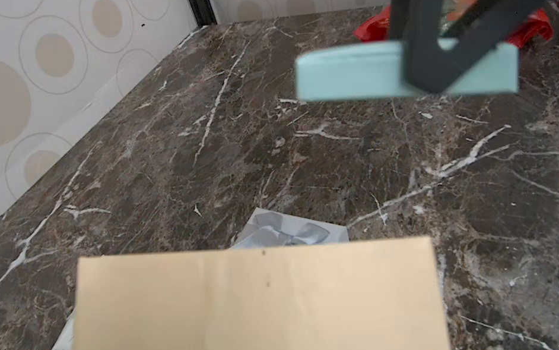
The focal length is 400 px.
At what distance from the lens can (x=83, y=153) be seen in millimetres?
519

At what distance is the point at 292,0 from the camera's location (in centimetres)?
72.4

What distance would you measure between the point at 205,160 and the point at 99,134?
0.679 ft

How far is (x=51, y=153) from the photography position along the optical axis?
1.841 ft

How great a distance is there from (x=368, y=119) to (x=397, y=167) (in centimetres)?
7.4

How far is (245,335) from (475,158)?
310 mm

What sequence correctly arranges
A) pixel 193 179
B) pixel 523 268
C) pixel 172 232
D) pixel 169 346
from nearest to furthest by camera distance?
pixel 169 346 < pixel 523 268 < pixel 172 232 < pixel 193 179

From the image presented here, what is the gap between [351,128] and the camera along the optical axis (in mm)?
410

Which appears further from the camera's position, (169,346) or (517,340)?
(517,340)

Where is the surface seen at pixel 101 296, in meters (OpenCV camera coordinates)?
(-0.037, 0.023, 0.083)

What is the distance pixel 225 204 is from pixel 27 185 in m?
0.330

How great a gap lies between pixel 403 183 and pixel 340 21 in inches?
12.98

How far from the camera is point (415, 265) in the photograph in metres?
0.087

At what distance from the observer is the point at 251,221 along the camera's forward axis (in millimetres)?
305

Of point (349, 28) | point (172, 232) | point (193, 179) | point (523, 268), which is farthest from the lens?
point (349, 28)

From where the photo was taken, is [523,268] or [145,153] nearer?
[523,268]

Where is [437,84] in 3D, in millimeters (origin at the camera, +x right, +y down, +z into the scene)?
(57, -32, 147)

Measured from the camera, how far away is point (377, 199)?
0.337 metres

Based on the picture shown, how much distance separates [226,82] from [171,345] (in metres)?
0.500

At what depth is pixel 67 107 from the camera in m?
0.575

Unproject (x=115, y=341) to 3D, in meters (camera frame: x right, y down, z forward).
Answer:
(-0.033, 0.030, 0.080)

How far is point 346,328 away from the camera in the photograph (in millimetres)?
83

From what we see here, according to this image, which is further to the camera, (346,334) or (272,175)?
(272,175)
